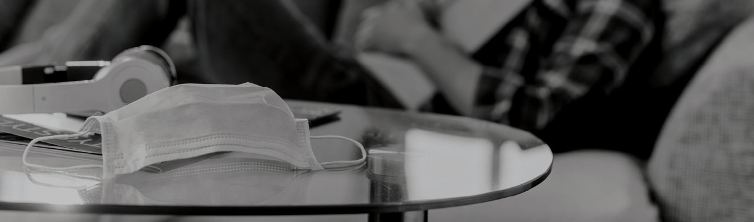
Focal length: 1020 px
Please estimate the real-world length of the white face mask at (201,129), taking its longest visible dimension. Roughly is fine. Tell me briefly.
Best guess, 26 cm.
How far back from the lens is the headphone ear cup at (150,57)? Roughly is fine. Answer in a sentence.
That's 98 cm.
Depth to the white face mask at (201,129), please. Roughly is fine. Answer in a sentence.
Its depth is about 81 cm.
